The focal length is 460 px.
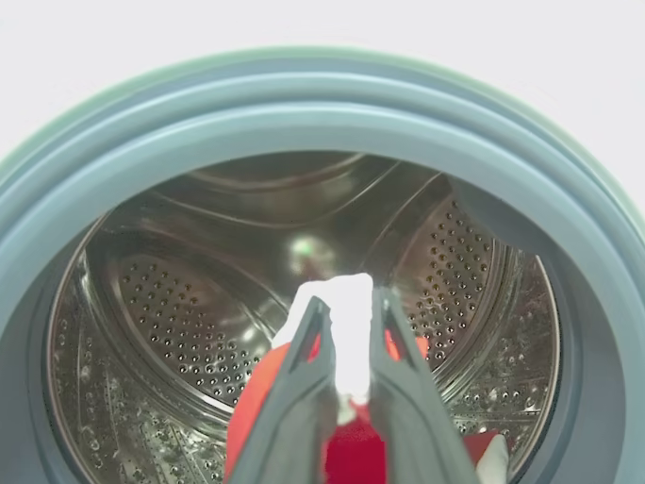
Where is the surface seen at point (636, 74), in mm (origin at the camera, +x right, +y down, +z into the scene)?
(102, -54, 137)

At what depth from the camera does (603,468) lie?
0.651 ft

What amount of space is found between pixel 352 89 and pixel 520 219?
73mm

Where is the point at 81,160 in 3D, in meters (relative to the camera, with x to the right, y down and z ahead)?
(-0.075, -0.025, 0.145)

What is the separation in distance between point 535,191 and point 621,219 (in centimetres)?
3.6

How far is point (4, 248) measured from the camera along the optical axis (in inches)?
5.93

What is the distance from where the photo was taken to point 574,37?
0.133 metres

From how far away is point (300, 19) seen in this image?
0.431ft

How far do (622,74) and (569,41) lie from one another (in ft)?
0.072

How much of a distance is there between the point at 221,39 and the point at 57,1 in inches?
1.84

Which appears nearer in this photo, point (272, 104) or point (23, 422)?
point (272, 104)

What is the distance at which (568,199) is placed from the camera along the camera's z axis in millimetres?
151

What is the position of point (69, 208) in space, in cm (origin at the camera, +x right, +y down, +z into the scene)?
(-8.0, -1.1, 14.8)

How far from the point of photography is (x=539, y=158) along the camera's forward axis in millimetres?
146

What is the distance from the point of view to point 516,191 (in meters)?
0.148

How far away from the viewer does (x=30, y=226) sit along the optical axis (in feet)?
0.489

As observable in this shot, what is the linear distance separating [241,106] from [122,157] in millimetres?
40

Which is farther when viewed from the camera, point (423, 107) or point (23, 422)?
point (23, 422)

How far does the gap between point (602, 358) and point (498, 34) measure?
0.132 meters

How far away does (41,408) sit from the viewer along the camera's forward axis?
24.2cm
